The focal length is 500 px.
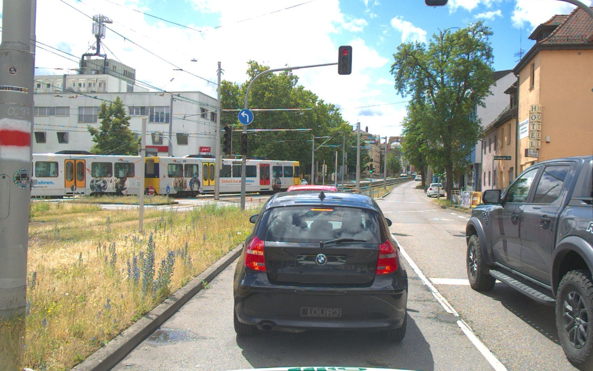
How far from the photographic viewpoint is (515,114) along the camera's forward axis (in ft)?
104

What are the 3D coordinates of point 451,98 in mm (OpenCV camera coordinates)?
(10872, -5795, 36226)

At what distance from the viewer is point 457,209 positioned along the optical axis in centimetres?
3058

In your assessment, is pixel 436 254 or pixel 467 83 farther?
pixel 467 83

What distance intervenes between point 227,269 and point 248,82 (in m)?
72.1

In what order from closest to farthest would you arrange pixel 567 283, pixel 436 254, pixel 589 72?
pixel 567 283 < pixel 436 254 < pixel 589 72

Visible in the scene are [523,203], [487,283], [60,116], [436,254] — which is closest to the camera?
[523,203]

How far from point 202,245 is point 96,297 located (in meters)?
4.67

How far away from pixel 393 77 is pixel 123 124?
3788 cm

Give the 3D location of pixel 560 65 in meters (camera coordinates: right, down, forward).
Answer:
(13.81, -5.92, 26.53)

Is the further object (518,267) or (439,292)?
(439,292)

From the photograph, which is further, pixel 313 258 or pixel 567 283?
pixel 567 283

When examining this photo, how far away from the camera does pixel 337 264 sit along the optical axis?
4.35 meters

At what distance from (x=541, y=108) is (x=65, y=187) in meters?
33.1

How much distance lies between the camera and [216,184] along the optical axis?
4623 centimetres

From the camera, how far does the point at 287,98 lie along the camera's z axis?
77.1 m

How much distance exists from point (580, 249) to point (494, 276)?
2326 millimetres

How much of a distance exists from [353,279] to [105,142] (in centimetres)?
6136

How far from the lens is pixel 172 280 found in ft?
21.2

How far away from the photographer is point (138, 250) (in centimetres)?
913

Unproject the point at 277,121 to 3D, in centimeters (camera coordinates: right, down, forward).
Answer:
(-347, -857, 7304)

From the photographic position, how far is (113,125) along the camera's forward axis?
60110 millimetres

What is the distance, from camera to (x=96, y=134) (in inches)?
2387
